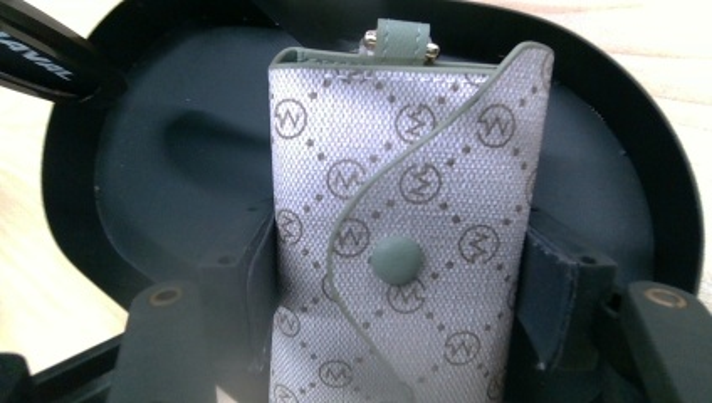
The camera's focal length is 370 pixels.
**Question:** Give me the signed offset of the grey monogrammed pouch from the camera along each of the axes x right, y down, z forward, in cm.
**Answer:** (1.0, -1.3, 7.3)

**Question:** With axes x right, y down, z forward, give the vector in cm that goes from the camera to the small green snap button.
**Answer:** (0.9, 1.2, 7.7)

